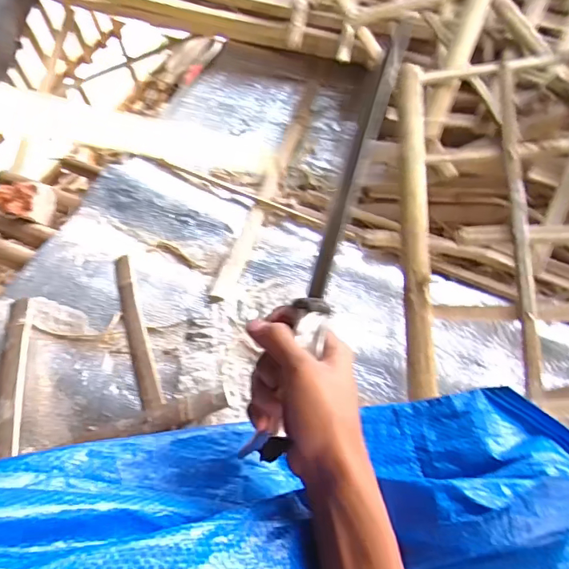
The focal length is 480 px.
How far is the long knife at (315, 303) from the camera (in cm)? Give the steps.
Edges: (409, 30), (260, 459)
True span across the view ≈ 36.9 cm
Span in pixels = sqrt((409 - 260)^2 + (459 - 30)^2) = 454 px
Depth = focal length * true span / span in pixels = 480 * 36.9 / 454 = 39.0 cm
